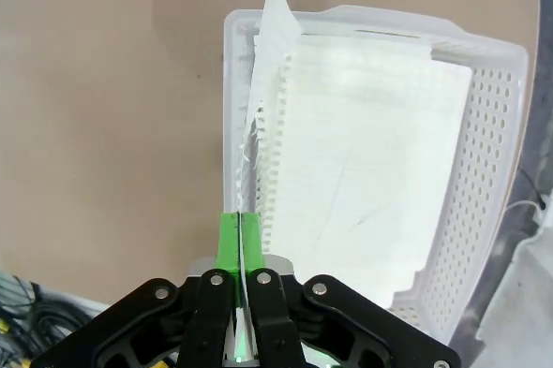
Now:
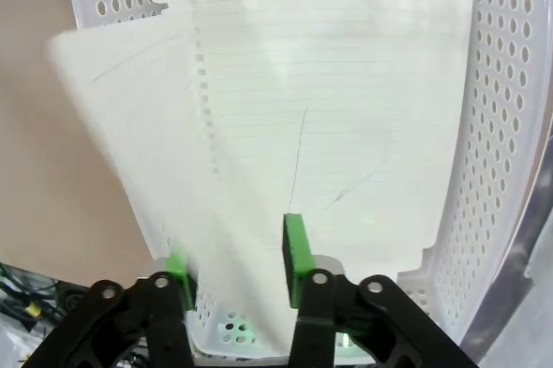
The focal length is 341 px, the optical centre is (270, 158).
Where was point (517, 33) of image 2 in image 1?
[499, 110]
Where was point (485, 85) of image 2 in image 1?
[472, 145]
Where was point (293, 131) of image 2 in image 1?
[337, 167]
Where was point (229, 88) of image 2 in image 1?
[296, 129]
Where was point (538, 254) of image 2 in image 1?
[490, 316]
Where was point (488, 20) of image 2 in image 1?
[479, 101]
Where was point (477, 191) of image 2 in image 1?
[463, 217]
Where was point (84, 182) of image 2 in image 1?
[135, 192]
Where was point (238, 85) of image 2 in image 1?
[304, 128]
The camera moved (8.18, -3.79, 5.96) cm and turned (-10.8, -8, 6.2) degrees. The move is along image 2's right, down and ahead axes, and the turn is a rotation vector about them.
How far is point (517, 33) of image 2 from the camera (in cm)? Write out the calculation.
Match in image 1: (499, 110)
Lens distortion: too large to triangulate
Depth ≈ 12.5 cm
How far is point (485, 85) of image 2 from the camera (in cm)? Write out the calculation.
Match in image 1: (472, 145)
Lens distortion: too large to triangulate
Depth ≈ 16.7 cm
